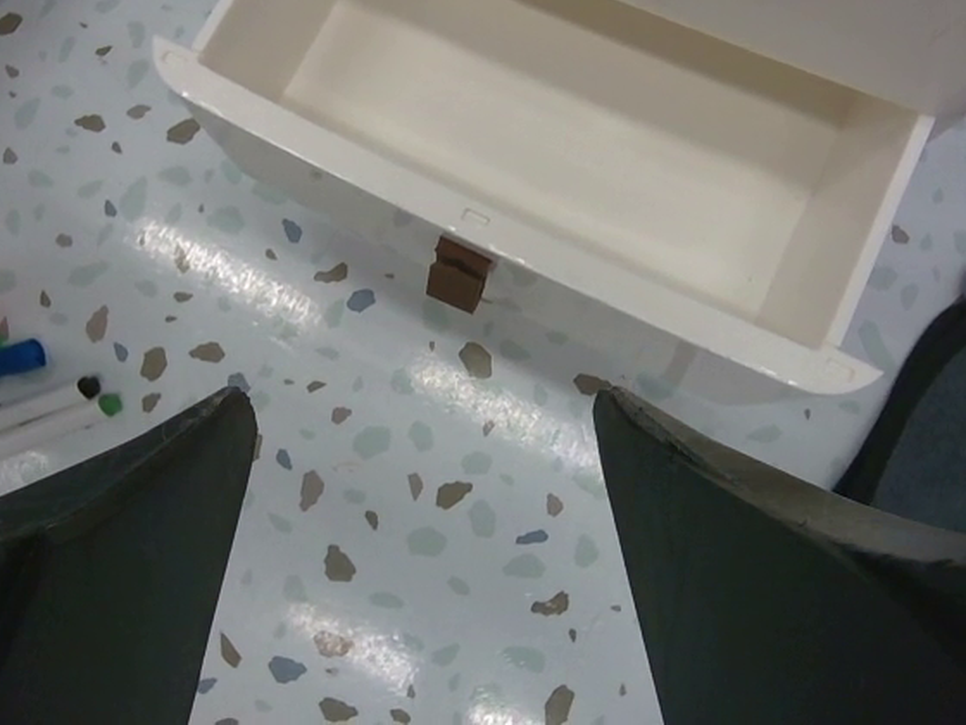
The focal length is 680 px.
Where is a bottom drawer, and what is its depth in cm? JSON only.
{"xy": [708, 189], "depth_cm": 28.7}
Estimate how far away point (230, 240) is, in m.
0.384
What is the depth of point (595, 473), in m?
0.351
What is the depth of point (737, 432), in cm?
35.1
